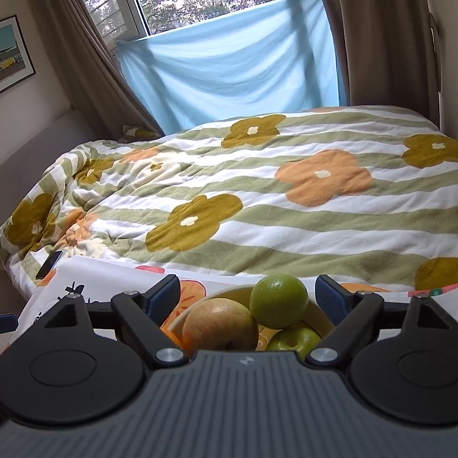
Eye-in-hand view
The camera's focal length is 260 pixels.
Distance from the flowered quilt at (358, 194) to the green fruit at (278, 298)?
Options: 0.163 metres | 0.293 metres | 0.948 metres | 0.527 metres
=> 0.527 metres
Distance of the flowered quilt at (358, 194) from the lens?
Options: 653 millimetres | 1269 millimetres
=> 653 millimetres
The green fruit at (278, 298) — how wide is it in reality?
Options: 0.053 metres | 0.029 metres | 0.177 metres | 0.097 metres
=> 0.053 metres
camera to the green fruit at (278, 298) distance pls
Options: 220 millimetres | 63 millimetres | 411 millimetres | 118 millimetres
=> 220 millimetres
